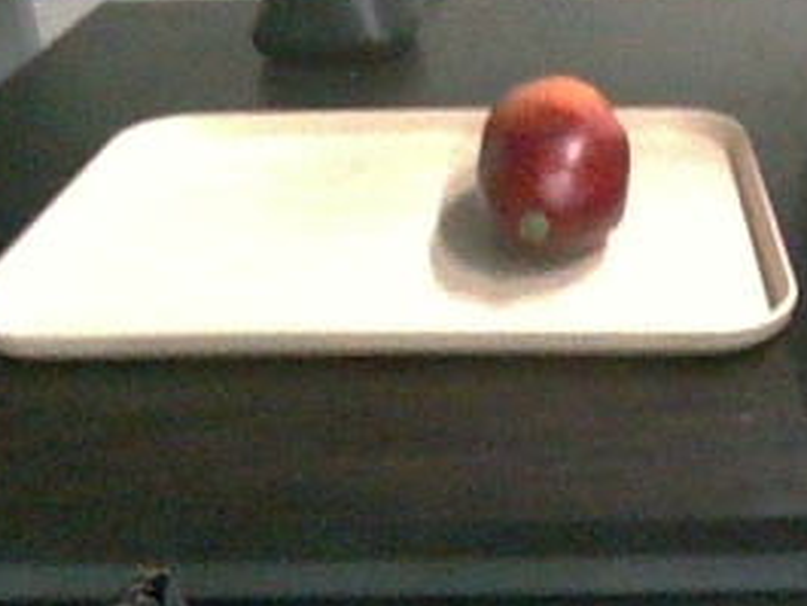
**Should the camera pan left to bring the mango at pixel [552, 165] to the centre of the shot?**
no

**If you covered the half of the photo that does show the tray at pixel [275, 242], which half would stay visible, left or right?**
right

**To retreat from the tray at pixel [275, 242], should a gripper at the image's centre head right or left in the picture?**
right

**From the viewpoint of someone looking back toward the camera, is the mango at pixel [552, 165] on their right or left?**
left

